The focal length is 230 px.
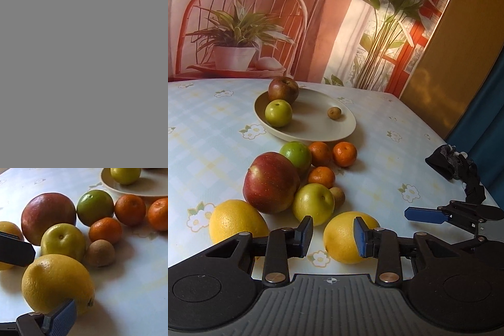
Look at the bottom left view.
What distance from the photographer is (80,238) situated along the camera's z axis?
0.230m

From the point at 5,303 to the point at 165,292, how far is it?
0.164m

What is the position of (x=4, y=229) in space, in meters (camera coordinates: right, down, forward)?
(-0.094, -0.026, 0.263)

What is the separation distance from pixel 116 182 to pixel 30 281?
0.817 feet

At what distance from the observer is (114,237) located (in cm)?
24.4

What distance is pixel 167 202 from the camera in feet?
0.781

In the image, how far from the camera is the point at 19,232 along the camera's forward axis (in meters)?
0.272

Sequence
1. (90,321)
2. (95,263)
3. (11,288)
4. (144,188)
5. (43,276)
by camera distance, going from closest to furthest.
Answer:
(43,276)
(90,321)
(95,263)
(11,288)
(144,188)

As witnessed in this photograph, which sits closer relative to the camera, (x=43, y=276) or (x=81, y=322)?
(x=43, y=276)

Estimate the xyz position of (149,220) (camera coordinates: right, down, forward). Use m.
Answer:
(0.073, -0.035, 0.252)

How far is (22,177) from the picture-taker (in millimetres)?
532

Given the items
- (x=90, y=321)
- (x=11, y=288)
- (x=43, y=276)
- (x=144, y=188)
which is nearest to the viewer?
(x=43, y=276)

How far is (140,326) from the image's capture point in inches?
7.03

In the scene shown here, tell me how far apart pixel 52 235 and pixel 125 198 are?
0.099 meters

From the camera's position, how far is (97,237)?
244mm

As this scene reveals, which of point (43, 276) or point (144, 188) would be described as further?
point (144, 188)

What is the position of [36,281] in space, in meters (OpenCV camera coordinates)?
(-0.032, 0.020, 0.158)

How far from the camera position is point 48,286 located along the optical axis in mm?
155

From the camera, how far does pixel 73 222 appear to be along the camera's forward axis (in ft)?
0.879

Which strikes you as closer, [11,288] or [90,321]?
[90,321]

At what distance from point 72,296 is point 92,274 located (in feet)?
0.271

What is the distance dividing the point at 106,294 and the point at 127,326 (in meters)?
0.040
